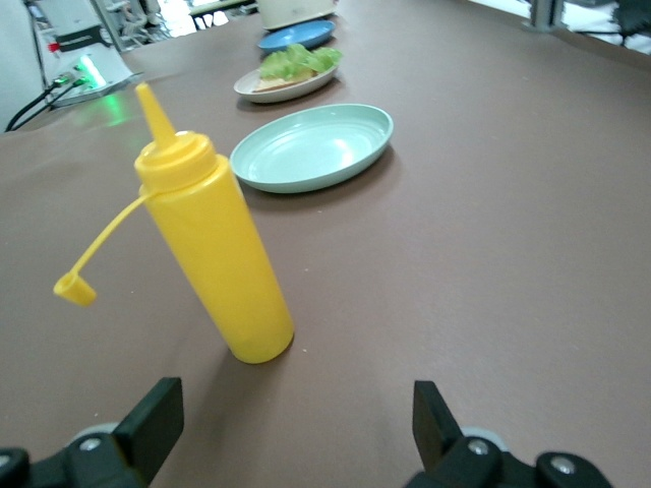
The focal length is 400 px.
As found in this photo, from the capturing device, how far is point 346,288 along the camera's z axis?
0.302 meters

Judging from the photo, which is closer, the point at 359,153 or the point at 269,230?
the point at 269,230

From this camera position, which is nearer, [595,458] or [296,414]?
[595,458]

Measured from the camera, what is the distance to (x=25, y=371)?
0.307 metres

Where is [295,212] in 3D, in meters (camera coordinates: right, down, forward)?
(-0.033, -0.033, 0.398)

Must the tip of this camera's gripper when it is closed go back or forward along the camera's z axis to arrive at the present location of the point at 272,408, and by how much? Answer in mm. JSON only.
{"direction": "forward", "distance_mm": 73}

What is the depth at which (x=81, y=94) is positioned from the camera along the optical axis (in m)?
1.051

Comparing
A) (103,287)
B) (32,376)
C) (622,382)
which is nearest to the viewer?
(622,382)

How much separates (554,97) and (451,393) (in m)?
0.423

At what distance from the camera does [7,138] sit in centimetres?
90.0

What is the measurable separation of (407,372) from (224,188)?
15.0 cm

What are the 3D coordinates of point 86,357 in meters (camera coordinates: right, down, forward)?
(-0.188, 0.087, 0.304)

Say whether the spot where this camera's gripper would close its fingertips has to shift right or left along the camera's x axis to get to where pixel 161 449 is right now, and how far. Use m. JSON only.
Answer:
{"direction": "left", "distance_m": 0.045}

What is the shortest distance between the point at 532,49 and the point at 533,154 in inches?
13.49

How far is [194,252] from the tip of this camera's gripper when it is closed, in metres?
0.088

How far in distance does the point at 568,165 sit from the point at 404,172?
0.497 ft

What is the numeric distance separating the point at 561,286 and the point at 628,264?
0.048 meters

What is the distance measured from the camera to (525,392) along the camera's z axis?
21.1 centimetres

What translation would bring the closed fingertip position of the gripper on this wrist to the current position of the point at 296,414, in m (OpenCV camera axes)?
(-0.008, 0.039, 0.066)

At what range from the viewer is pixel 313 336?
0.893 ft

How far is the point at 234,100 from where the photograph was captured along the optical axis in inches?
29.51

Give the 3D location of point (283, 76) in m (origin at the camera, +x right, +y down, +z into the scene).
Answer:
(-0.081, -0.307, 0.712)

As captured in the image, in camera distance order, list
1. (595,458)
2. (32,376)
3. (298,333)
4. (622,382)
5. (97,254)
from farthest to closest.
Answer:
(97,254) → (32,376) → (298,333) → (622,382) → (595,458)

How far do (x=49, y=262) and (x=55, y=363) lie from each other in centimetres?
17.1

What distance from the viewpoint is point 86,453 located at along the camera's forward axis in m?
0.101

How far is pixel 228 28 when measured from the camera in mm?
1502

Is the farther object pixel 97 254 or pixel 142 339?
pixel 97 254
